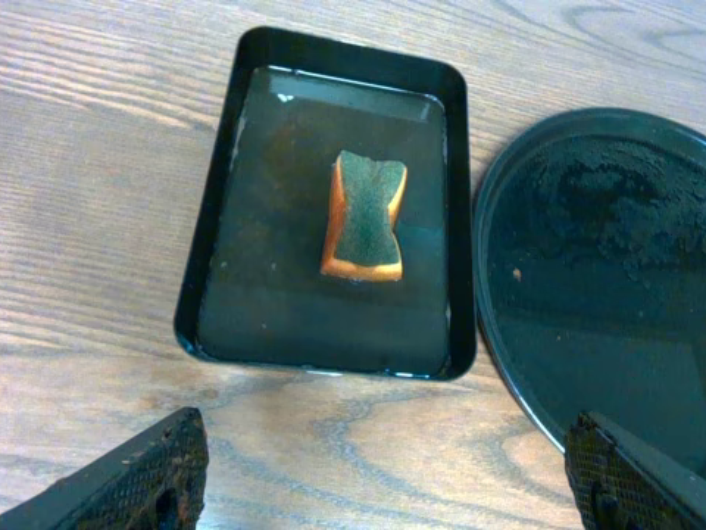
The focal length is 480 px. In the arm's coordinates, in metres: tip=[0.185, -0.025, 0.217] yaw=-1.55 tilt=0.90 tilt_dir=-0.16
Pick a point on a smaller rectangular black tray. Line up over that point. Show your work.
Smaller rectangular black tray: pixel (327, 96)
Where the gripper would land: (303, 466)
Gap right in the picture ≈ -0.005 m (measured parallel to the ground, though from here the point appears right of the landing spot)
Gap up in the picture ≈ 0.289 m
Picture right, in the arm's axes = (cos(yaw), sin(yaw)) = (cos(-1.55), sin(-1.55)) = (0.021, -1.000)
Picture up, in the arm's axes = (-sin(yaw), cos(yaw)) = (1.000, 0.021)
Move = gap right × picture right + gap up × picture up = -0.005 × (0.021, -1.000) + 0.289 × (1.000, 0.021) = (0.289, 0.011) m
New position = tip + move = (0.185, -0.025) + (0.289, 0.011) = (0.474, -0.014) m
Length of the move = √(0.289² + 0.011²) = 0.289 m
Lined up before the move (within 0.02 m)? 0.289 ≥ 0.02, so no
